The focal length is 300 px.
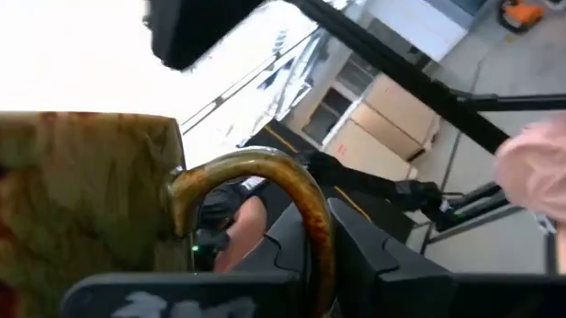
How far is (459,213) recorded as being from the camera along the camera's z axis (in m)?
0.713

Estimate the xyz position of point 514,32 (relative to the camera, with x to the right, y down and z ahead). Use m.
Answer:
(3.037, -1.661, 3.834)

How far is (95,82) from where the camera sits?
264.5cm

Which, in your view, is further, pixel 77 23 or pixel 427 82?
pixel 77 23

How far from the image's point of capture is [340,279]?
8.1 cm

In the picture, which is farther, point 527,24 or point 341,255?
point 527,24

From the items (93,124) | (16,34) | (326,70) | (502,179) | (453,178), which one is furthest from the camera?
(326,70)

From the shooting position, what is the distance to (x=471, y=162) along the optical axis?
108.42 inches

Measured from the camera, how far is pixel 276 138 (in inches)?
107.34

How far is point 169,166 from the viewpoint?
8.3 cm

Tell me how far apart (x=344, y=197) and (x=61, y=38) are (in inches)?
103.39

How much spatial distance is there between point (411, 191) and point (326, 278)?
706 millimetres

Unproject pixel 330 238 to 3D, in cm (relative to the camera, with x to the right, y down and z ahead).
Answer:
(1.3, 2.2, 8.3)

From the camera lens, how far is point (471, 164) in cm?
272.9

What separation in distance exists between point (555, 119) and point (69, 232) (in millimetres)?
627

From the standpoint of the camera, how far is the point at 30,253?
0.066 metres

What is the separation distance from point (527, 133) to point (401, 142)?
354.9 centimetres

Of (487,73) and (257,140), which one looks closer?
(257,140)

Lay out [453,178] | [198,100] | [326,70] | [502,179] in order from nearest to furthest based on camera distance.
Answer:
[502,179] < [453,178] < [198,100] < [326,70]

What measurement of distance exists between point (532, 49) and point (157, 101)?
401.5 cm

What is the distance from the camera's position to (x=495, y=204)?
24.83 inches

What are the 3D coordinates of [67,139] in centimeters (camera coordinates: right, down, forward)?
(-4.9, -0.5, 6.8)
